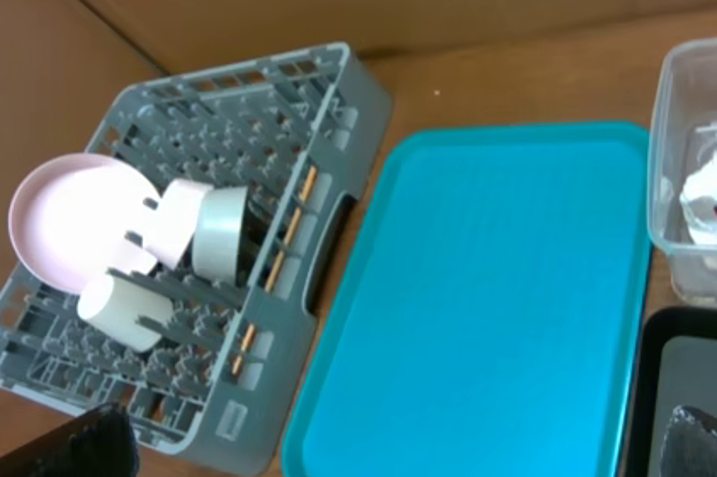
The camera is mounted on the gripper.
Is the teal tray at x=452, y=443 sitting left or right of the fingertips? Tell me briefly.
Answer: The teal tray? right.
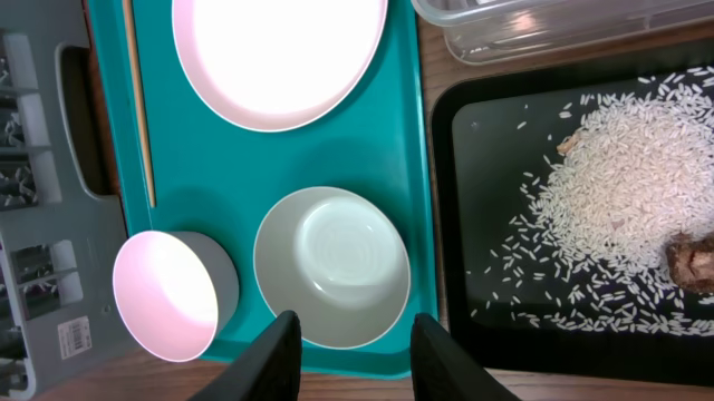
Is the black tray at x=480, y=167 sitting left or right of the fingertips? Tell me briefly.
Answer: The black tray at x=480, y=167? right.
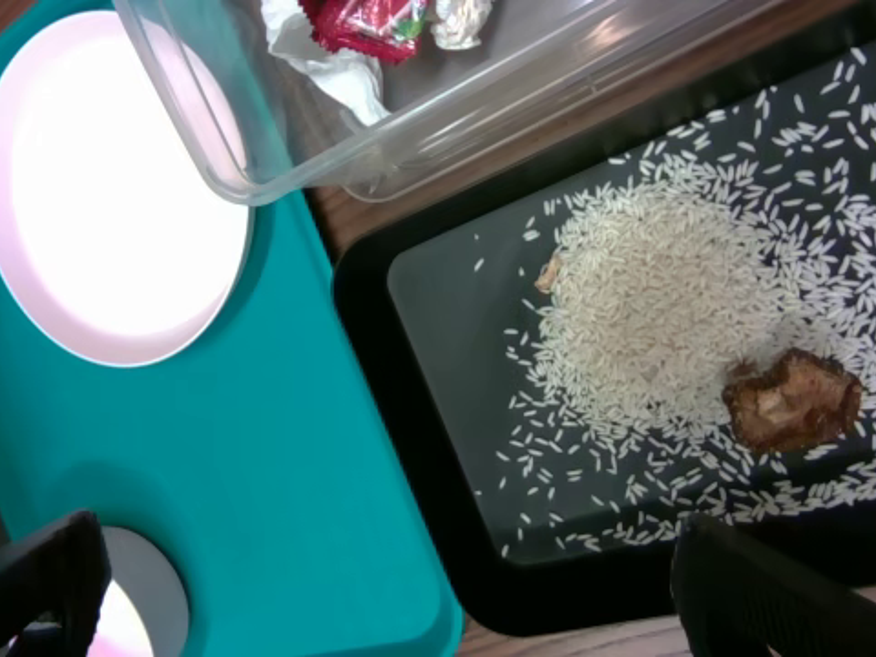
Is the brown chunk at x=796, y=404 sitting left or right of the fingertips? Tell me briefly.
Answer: The brown chunk at x=796, y=404? right.
